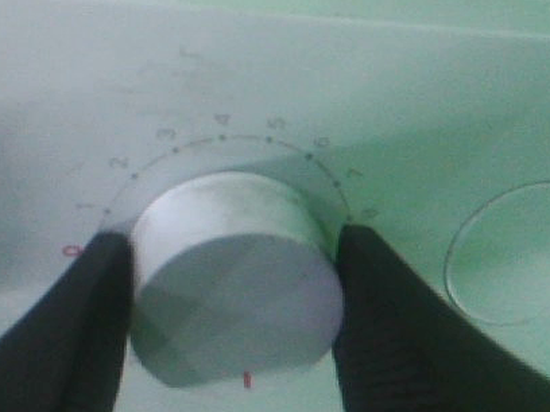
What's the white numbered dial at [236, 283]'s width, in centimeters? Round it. approx. 3 centimeters
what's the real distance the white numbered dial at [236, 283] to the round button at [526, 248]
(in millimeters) approx. 64 millimeters
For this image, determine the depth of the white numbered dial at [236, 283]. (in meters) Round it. approx. 0.11 meters
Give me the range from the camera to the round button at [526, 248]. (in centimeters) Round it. approx. 13 centimeters
